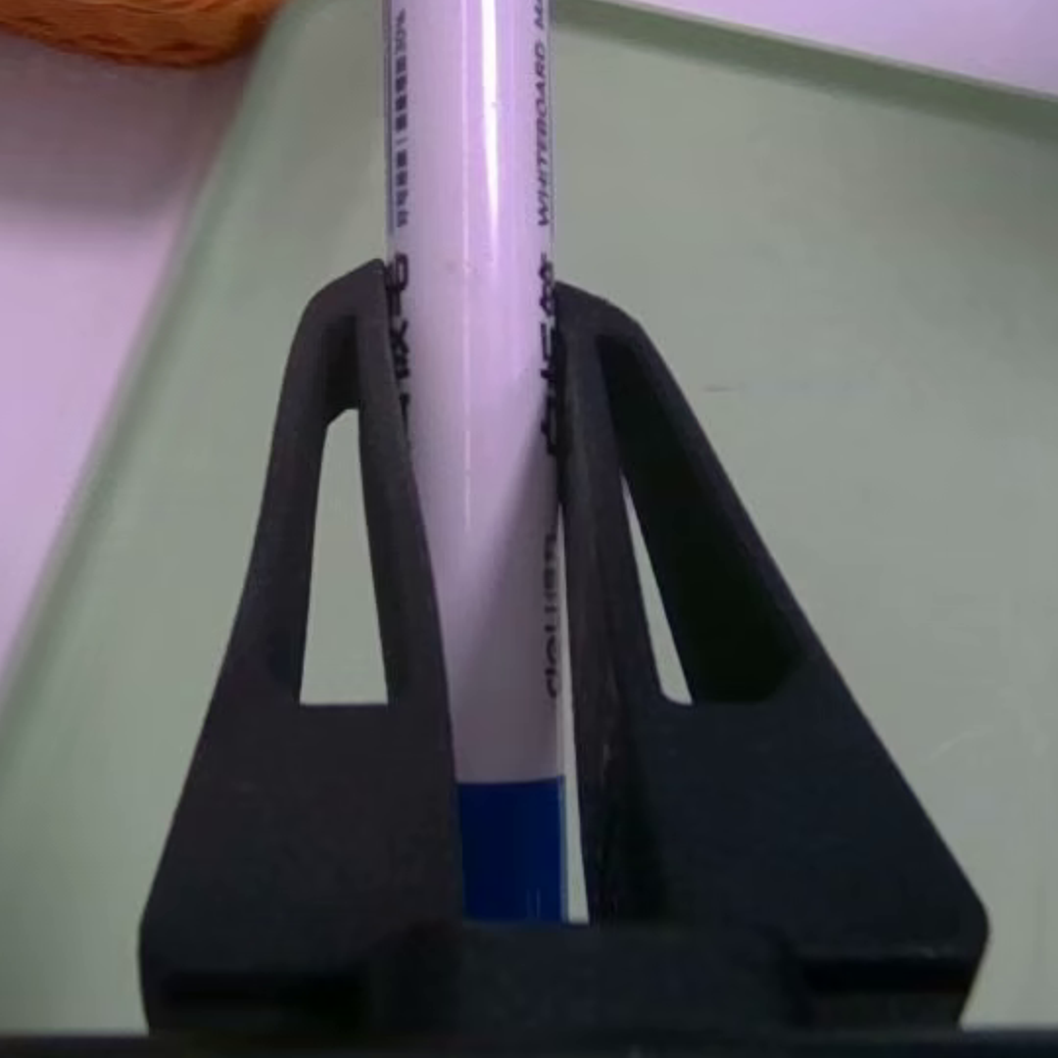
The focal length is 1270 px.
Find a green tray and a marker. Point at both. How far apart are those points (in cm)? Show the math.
Green tray: at (886, 238), depth ≈ 35.8 cm
Marker: at (469, 95), depth ≈ 10.9 cm
Offset across the image ≈ 13.9 cm
Depth offset = 35.8 - 10.9 = 24.9 cm
Straight-line distance = √(offset across the image² + depth offset²) = √(13.9² + 24.9²) = 28.5 cm
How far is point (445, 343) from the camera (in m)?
0.106
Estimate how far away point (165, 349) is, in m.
0.354
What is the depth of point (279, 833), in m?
0.062
